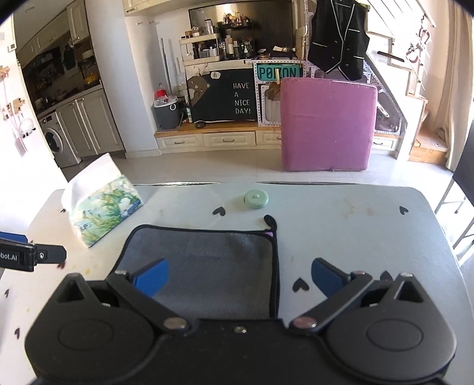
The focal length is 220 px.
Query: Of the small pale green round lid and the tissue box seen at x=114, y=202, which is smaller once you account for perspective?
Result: small pale green round lid
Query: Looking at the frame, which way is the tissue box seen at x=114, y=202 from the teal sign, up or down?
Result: down
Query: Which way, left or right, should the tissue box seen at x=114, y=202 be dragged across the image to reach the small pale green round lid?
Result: right
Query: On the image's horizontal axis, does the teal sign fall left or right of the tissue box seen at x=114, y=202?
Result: right
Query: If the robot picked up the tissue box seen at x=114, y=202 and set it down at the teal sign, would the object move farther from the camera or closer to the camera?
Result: farther
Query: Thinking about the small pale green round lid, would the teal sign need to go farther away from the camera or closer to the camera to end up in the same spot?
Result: closer
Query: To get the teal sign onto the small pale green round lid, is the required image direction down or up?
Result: down
